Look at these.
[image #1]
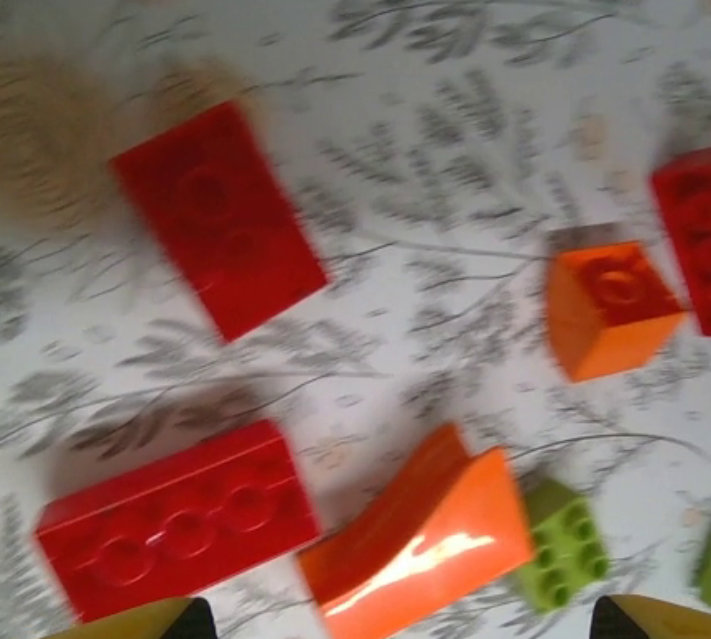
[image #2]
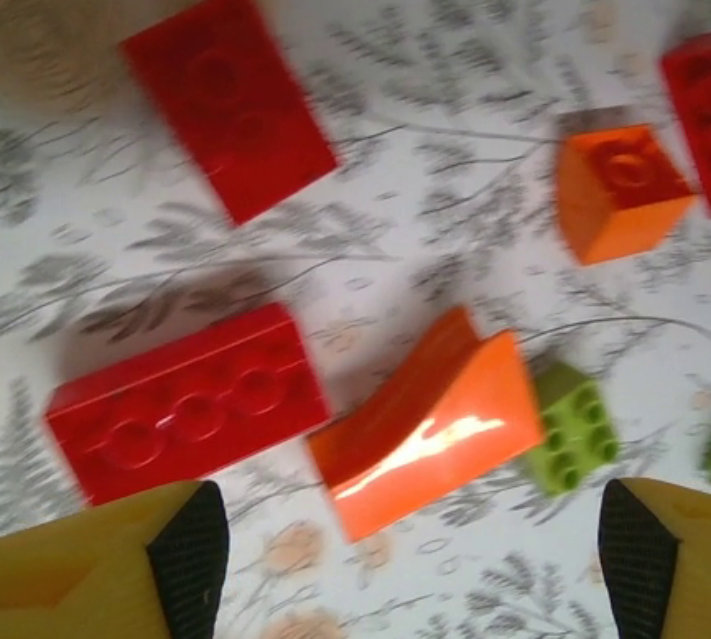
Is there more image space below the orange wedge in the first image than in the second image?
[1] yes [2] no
2
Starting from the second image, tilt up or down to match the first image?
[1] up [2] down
1
